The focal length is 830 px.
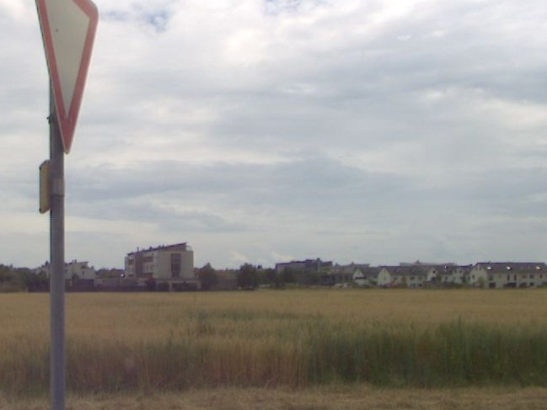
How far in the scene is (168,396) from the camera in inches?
466

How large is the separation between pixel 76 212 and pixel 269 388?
10.00m

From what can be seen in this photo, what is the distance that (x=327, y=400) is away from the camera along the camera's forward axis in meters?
12.0

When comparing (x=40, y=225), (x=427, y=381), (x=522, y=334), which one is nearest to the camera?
(x=40, y=225)

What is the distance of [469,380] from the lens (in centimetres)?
1484

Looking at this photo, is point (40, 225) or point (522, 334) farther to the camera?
point (522, 334)

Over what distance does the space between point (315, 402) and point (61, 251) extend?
29.7ft

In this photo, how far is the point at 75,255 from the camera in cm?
341

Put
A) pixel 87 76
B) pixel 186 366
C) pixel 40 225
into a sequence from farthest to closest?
pixel 186 366 > pixel 87 76 > pixel 40 225

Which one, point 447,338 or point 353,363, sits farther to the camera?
point 447,338

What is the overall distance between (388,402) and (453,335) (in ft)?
15.0

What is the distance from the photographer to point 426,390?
46.0 feet

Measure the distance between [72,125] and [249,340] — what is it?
11.1 metres

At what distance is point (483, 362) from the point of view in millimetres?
15556

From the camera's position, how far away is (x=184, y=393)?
1221cm

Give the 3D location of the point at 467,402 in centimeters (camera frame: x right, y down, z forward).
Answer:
(273, 276, 1261)

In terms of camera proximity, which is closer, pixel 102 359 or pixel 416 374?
pixel 102 359

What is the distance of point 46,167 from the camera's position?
10.9 ft

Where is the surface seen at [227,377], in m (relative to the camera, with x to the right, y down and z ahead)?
(-0.74, 2.66, 13.30)

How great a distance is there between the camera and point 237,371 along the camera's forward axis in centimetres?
1322

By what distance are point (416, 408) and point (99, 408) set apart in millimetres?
4227

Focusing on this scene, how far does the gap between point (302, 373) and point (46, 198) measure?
10.7m

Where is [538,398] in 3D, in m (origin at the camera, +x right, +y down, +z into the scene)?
(3.84, 2.79, 13.17)
